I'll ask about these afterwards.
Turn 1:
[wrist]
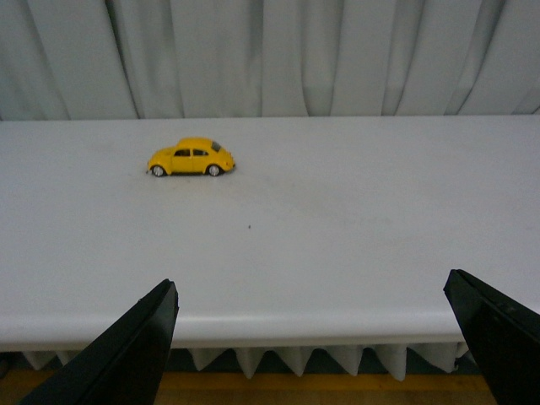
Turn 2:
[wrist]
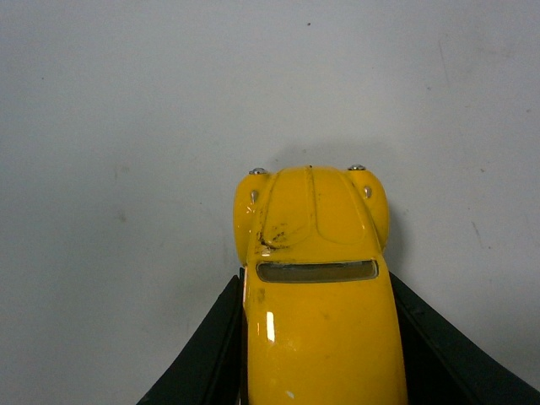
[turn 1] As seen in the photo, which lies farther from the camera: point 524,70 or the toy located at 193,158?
point 524,70
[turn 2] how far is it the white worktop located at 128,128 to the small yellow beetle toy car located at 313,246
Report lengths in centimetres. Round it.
10 centimeters
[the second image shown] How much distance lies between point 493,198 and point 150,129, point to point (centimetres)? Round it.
14 centimeters
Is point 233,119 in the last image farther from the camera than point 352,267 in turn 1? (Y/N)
N
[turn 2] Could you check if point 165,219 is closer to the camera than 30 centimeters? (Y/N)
Y
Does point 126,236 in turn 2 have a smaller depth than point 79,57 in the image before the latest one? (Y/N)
Y
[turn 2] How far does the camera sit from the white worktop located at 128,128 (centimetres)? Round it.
14 centimeters
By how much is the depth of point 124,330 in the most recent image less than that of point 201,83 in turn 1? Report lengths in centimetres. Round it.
51 centimeters
